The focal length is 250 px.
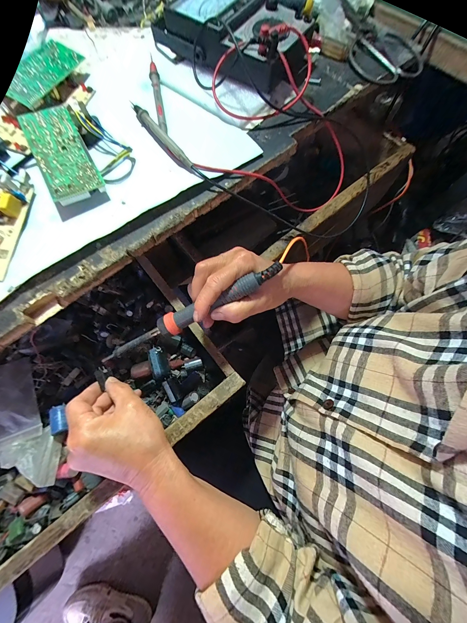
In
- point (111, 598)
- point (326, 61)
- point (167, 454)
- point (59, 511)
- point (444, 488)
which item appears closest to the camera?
point (444, 488)

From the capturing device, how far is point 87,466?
0.229 meters

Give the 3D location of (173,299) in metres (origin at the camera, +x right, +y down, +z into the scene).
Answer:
(-0.081, -0.017, 0.338)

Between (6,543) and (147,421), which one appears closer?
(147,421)

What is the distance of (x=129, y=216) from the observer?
0.268 m

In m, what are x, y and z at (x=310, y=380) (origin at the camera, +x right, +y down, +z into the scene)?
(0.099, 0.089, 0.319)

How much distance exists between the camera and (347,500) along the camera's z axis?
218mm

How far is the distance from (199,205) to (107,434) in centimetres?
25.3

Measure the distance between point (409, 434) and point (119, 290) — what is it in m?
0.413

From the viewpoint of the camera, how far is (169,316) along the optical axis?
0.281 metres

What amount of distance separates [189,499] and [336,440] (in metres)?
0.152

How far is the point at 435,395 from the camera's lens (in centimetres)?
19.1

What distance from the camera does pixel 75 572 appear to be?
0.830 metres

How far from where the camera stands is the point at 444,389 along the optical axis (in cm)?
18.6

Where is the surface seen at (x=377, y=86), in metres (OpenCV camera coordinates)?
(0.207, -0.322, 0.355)

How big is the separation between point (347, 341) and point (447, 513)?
17.0 cm

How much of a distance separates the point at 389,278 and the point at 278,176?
0.999ft

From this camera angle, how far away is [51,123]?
288 mm

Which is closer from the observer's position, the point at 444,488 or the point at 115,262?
the point at 444,488

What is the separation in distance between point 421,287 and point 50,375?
18.76 inches

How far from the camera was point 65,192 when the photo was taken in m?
0.259

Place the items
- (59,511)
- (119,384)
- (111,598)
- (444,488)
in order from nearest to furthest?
(444,488), (119,384), (59,511), (111,598)

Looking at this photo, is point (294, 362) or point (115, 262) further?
point (294, 362)
